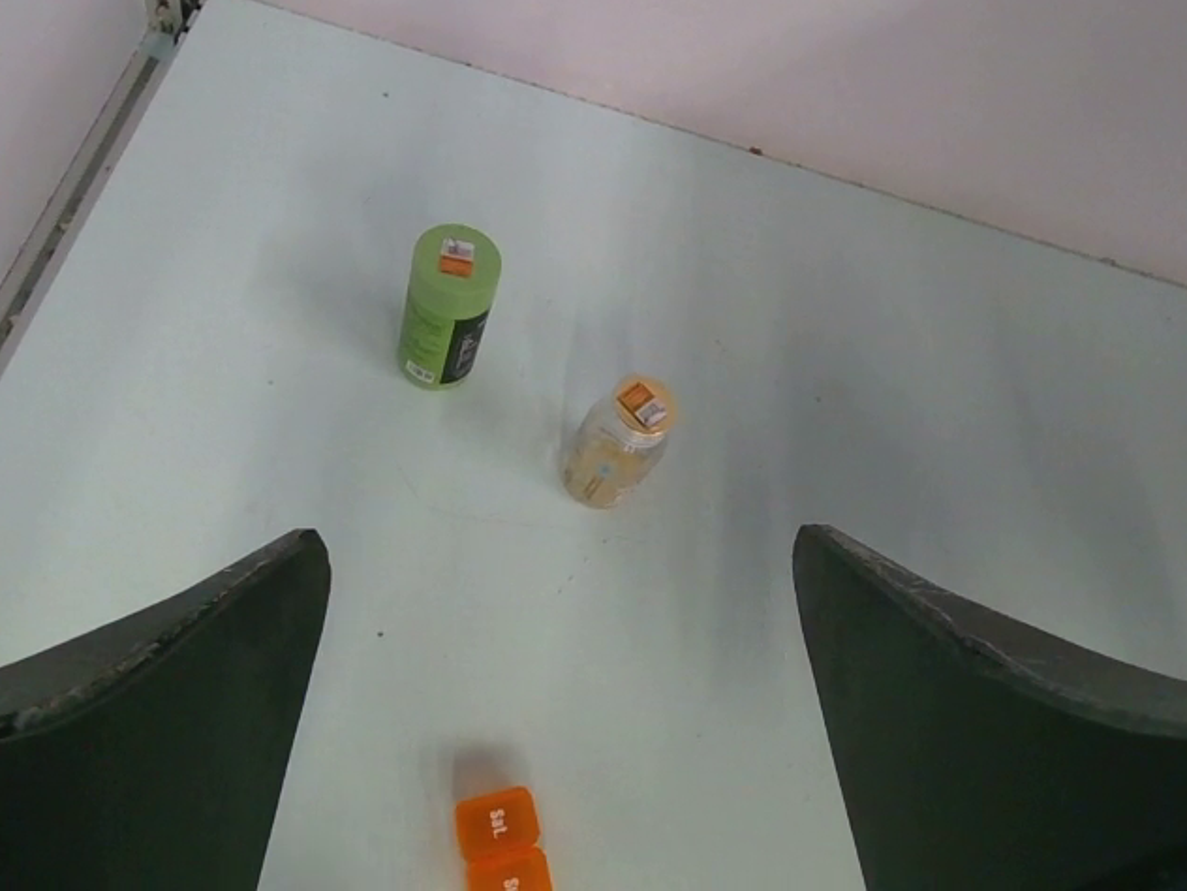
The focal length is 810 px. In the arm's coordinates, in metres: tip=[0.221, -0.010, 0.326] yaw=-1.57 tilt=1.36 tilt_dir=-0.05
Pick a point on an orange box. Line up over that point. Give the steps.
Orange box: at (498, 820)
Where the gripper would land: (417, 755)
Error right in the picture ≈ 0.041 m
Error up in the picture ≈ -0.032 m
Picture right, in the arm's axes = (cos(yaw), sin(yaw)) = (cos(-1.57), sin(-1.57)) = (0.001, -1.000)
Picture up, in the arm's axes = (-sin(yaw), cos(yaw)) = (1.000, 0.001)
Move = error right × picture right + error up × picture up = 0.041 × (0.001, -1.000) + (-0.032) × (1.000, 0.001) = (-0.032, -0.041) m
New position = tip + move = (0.221, -0.010) + (-0.032, -0.041) = (0.189, -0.051) m
Length of the move = √((-0.032)² + (-0.041)²) = 0.052 m
Lined up before moving (within 0.02 m)? 0.052 ≥ 0.02, so no
